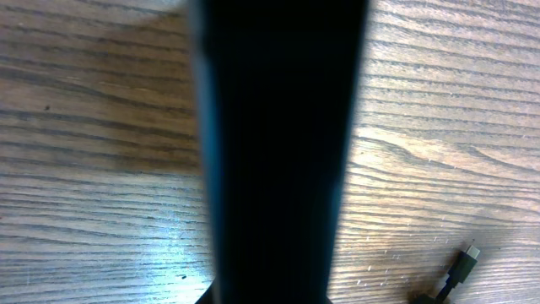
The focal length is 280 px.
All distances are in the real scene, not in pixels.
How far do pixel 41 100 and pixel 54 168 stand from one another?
2.4cm

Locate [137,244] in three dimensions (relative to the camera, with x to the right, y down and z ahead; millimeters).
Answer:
(-56, 39, 114)

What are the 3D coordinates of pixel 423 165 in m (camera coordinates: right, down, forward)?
(0.089, 0.008, 0.159)

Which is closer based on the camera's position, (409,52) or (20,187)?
(20,187)

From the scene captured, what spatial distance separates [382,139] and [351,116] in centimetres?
2.5

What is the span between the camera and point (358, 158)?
0.141m

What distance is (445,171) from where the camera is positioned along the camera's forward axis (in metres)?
0.167

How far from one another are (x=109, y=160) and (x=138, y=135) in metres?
0.014

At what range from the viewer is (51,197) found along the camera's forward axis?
0.324 feet

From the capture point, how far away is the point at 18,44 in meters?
0.084

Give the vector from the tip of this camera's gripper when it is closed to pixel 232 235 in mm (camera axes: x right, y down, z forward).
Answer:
(-17, 5, 33)

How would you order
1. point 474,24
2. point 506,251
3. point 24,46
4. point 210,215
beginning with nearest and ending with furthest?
1. point 24,46
2. point 210,215
3. point 474,24
4. point 506,251

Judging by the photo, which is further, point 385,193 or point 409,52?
point 385,193

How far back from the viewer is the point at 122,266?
0.115 meters

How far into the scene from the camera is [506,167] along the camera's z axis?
18.7cm

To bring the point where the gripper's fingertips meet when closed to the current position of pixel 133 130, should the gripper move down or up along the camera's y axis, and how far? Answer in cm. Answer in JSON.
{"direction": "up", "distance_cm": 4.2}

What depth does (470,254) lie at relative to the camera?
200 millimetres

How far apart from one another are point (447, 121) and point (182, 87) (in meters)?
0.144

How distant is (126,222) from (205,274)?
0.045m

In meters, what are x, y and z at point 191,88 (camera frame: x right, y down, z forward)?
(-0.030, -0.025, 0.105)

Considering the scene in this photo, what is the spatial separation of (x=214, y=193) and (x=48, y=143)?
62mm

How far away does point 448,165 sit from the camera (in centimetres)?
16.6

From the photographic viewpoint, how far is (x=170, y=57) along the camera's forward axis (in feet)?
0.325

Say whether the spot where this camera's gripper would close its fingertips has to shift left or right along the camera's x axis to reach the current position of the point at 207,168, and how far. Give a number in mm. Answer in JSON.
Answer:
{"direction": "left", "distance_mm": 25}

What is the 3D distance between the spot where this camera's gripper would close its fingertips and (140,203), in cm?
5.5

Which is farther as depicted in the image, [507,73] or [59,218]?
[507,73]

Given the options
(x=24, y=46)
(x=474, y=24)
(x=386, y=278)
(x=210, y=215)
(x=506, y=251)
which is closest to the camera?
(x=24, y=46)
